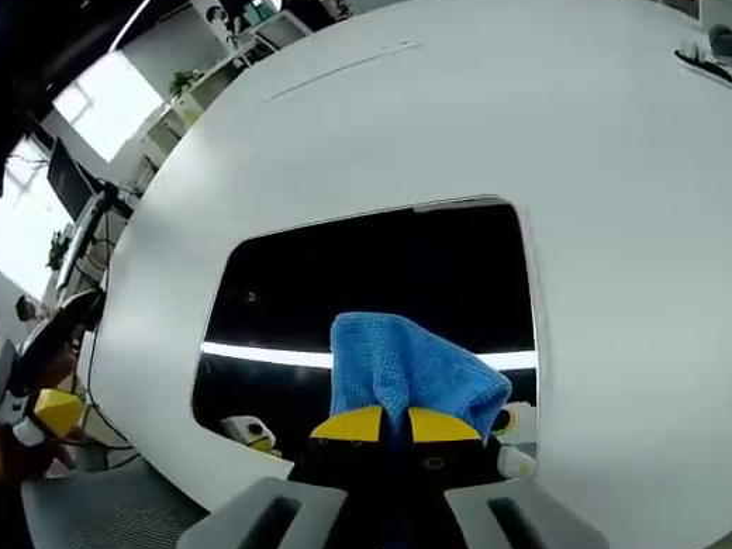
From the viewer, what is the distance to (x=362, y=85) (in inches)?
12.88

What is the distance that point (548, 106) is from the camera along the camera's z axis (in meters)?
0.189

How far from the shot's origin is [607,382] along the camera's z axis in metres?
0.096

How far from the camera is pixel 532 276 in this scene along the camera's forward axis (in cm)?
13.2

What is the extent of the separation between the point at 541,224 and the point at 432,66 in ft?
0.880

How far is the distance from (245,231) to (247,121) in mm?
307

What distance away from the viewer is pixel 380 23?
51.7 centimetres

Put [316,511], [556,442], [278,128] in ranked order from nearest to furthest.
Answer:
1. [316,511]
2. [556,442]
3. [278,128]

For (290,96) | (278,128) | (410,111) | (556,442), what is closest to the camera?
(556,442)

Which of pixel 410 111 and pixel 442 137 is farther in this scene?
pixel 410 111

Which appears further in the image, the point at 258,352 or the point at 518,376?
the point at 258,352

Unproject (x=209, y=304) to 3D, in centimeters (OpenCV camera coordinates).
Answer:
(-13.7, 2.6, 23.2)

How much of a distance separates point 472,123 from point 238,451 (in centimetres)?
29.8

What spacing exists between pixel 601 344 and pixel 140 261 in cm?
54.8

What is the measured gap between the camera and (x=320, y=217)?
0.723 ft

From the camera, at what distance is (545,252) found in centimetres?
13.8

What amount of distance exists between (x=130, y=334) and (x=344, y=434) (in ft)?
1.197

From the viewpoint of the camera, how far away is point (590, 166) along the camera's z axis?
0.148 metres

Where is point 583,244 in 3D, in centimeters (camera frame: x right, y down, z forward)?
(11.9, -1.7, 13.0)

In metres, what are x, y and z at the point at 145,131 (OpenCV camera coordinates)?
(-3.588, -2.304, 3.387)

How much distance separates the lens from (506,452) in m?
0.100

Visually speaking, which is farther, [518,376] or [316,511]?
[518,376]

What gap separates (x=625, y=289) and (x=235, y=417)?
9.52 inches
